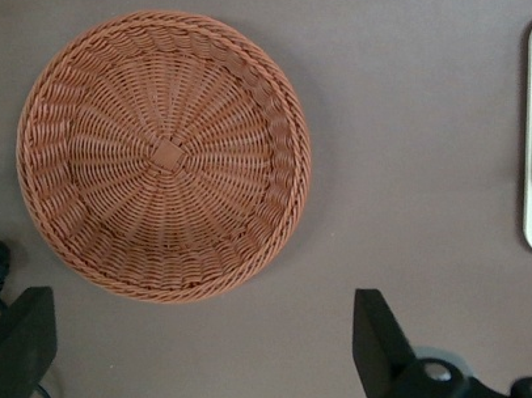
claw tip to the basket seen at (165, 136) distance = 38.4 cm
